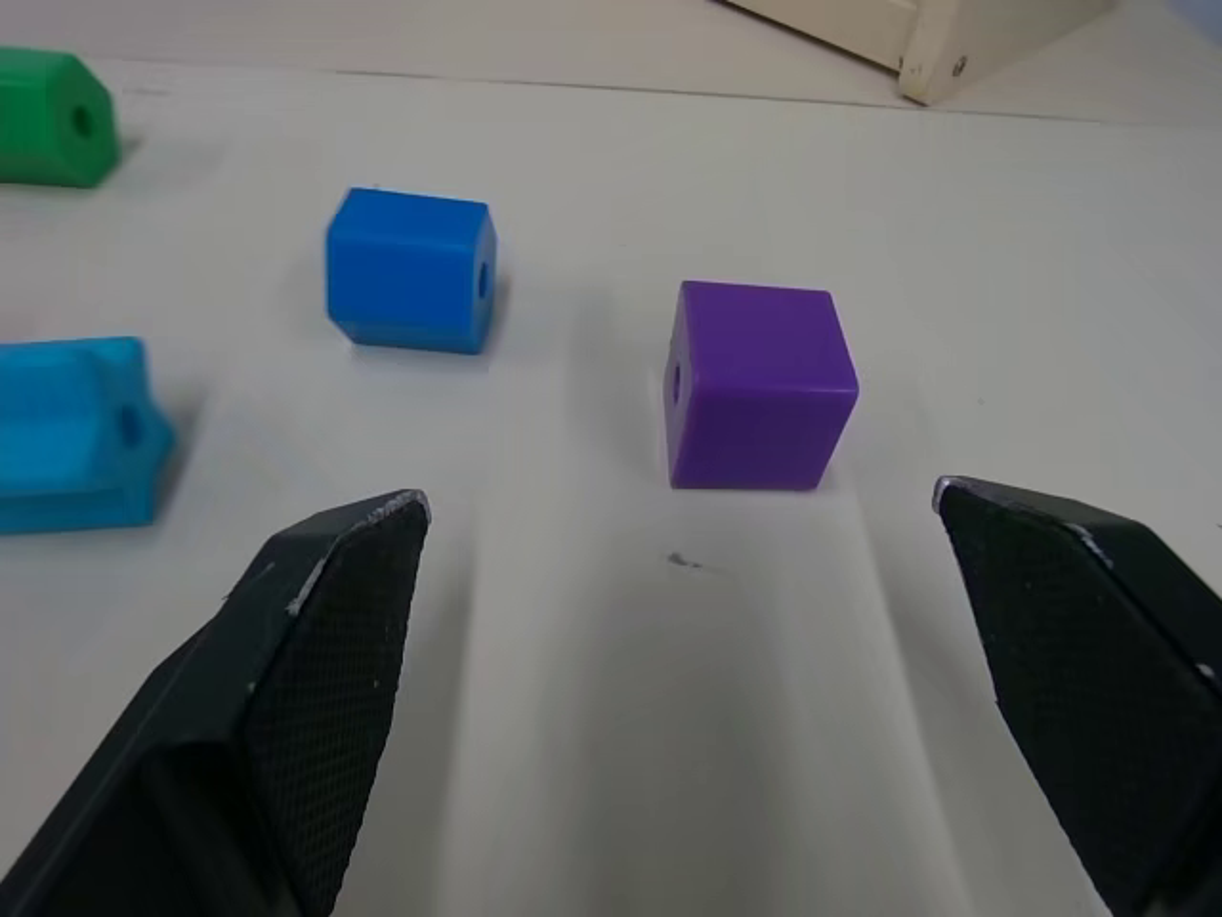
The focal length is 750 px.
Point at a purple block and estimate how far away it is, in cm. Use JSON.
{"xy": [758, 383], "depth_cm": 12.9}
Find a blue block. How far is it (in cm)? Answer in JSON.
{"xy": [411, 268], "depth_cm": 15.3}
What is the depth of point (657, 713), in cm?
11.9
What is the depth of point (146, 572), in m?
0.127
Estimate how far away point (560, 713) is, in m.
0.117
